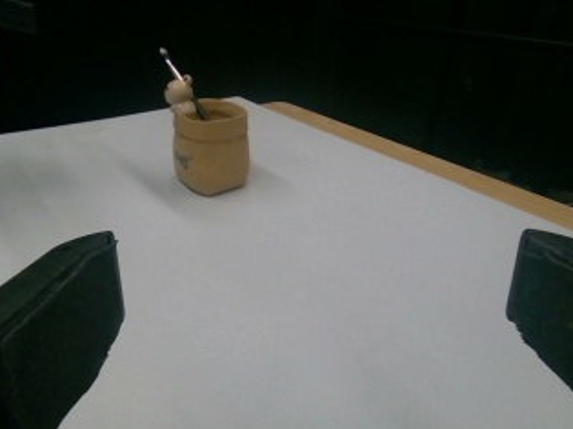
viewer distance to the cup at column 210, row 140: 36.9 centimetres
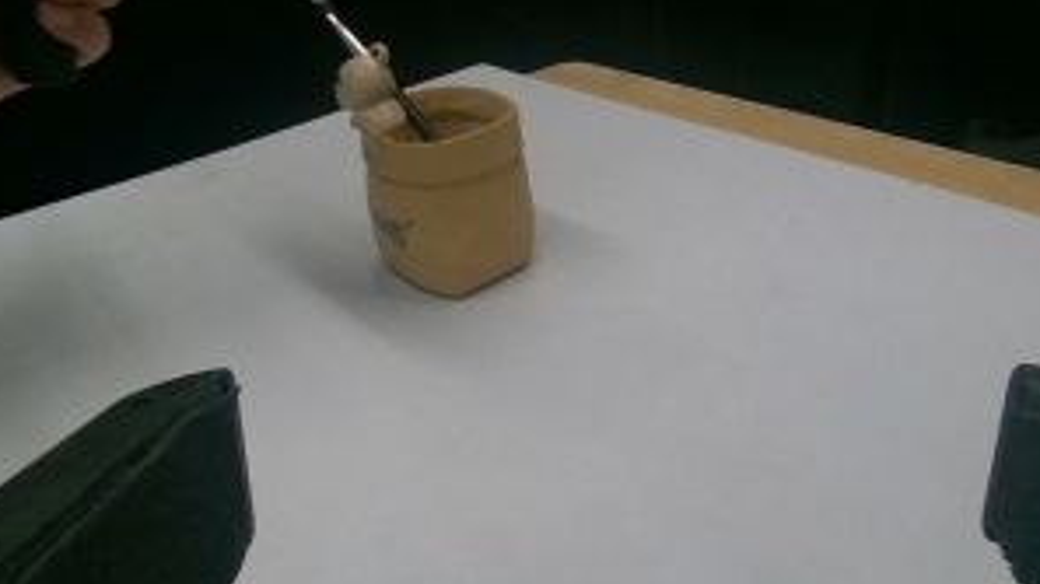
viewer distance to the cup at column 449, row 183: 32.8 centimetres
